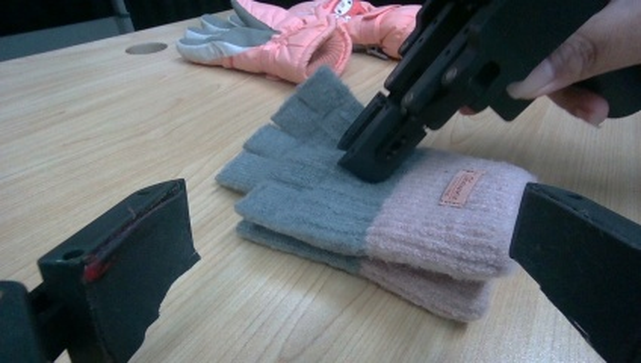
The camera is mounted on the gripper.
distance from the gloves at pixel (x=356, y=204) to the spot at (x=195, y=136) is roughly 151 mm
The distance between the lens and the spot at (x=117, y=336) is 62 mm.
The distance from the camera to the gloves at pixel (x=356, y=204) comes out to 154 mm.
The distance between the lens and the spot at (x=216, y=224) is 176 mm.
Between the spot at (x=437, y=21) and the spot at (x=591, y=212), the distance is 123 mm.
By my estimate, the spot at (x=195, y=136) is 247 mm from the camera.
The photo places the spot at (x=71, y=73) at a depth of 349 mm.
